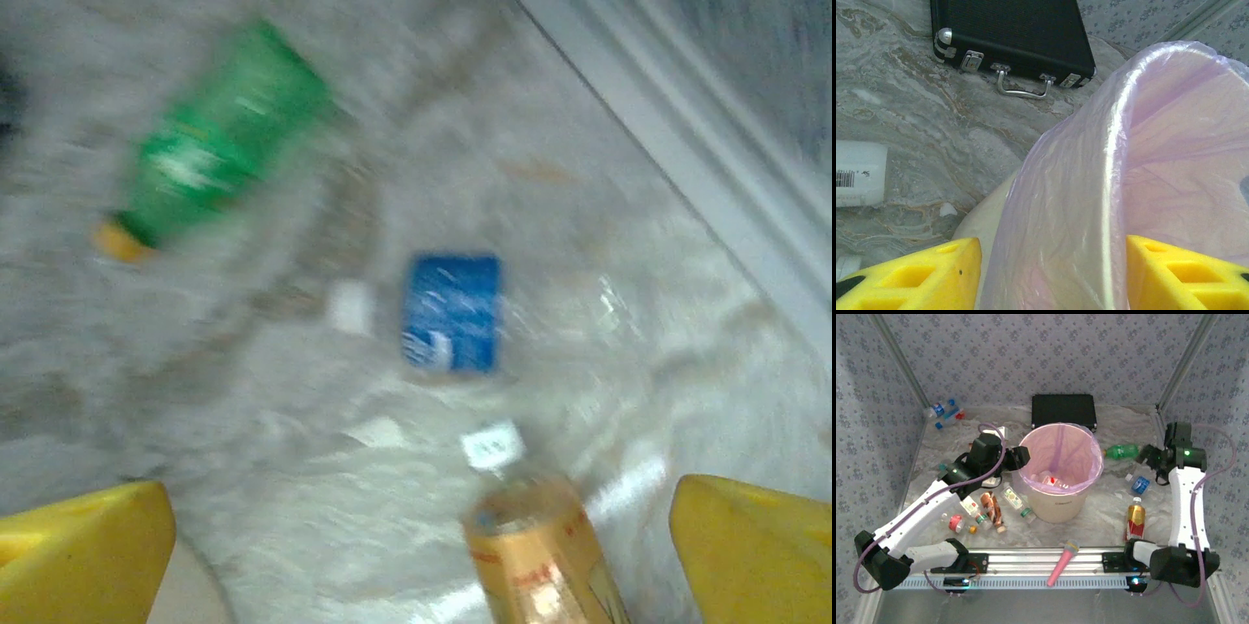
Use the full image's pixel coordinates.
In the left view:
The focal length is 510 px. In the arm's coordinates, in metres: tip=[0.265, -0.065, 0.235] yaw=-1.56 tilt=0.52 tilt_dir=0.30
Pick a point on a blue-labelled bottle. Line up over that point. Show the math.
Blue-labelled bottle: pixel (449, 312)
Going straight down, the gripper lands at: (480, 391)
Error right in the image ~ -0.011 m
Error up in the image ~ 0.044 m
Image right, in the arm's axes = (cos(yaw), sin(yaw)) = (cos(-1.56), sin(-1.56)) = (0.011, -1.000)
Image up, in the arm's axes = (-sin(yaw), cos(yaw)) = (1.000, 0.011)
Move = error right * image right + error up * image up = -0.011 * (0.011, -1.000) + 0.044 * (1.000, 0.011) = (0.044, 0.011) m
Goal = tip + move = (0.265, -0.065) + (0.044, 0.011) = (0.309, -0.054) m
Distance to move = sqrt(0.044**2 + 0.011**2) = 0.045 m
Lined up before the move (within 0.02 m)? 0.045 >= 0.02, so no
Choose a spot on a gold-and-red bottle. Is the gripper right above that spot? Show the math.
Gold-and-red bottle: pixel (533, 559)
Going straight down, the gripper lands at: (480, 391)
Error right in the image ~ 0.025 m
Error up in the image ~ -0.074 m
Image right, in the arm's axes = (cos(yaw), sin(yaw)) = (cos(-1.56), sin(-1.56)) = (0.011, -1.000)
Image up, in the arm's axes = (-sin(yaw), cos(yaw)) = (1.000, 0.011)
Move = error right * image right + error up * image up = 0.025 * (0.011, -1.000) + (-0.074) * (1.000, 0.011) = (-0.074, -0.026) m
Goal = tip + move = (0.265, -0.065) + (-0.074, -0.026) = (0.191, -0.091) m
Distance to move = sqrt((-0.074)**2 + (-0.026)**2) = 0.078 m
Lined up (within 0.02 m)? 0.078 >= 0.02, so no
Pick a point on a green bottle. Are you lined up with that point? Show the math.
Green bottle: pixel (215, 138)
Going straight down, the gripper lands at: (480, 391)
Error right in the image ~ -0.134 m
Error up in the image ~ 0.141 m
Image right, in the arm's axes = (cos(yaw), sin(yaw)) = (cos(-1.56), sin(-1.56)) = (0.011, -1.000)
Image up, in the arm's axes = (-sin(yaw), cos(yaw)) = (1.000, 0.011)
Move = error right * image right + error up * image up = -0.134 * (0.011, -1.000) + 0.141 * (1.000, 0.011) = (0.140, 0.136) m
Goal = tip + move = (0.265, -0.065) + (0.140, 0.136) = (0.405, 0.071) m
Distance to move = sqrt(0.140**2 + 0.136**2) = 0.195 m
Lined up (within 0.02 m)? 0.195 >= 0.02, so no
